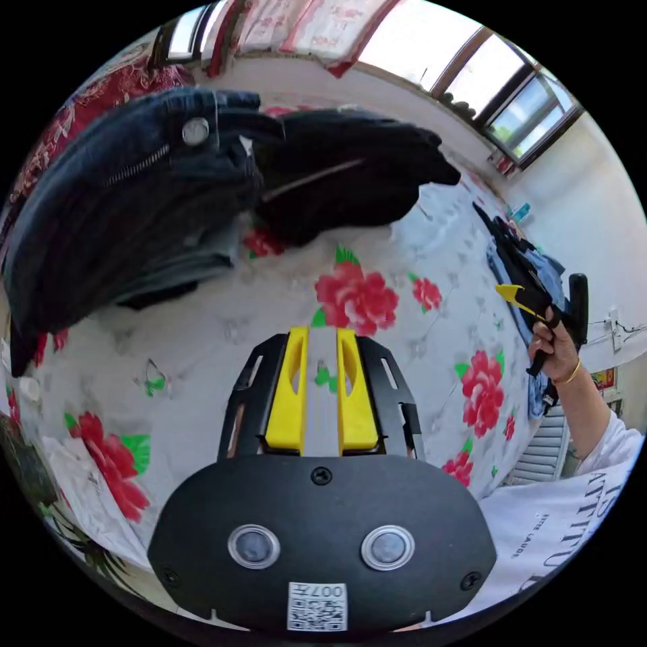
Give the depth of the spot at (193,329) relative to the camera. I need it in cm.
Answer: about 21.0 centimeters
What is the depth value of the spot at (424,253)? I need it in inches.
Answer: about 14.4 inches
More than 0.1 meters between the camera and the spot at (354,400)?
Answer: no
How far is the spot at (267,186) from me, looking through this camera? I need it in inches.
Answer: about 9.4 inches
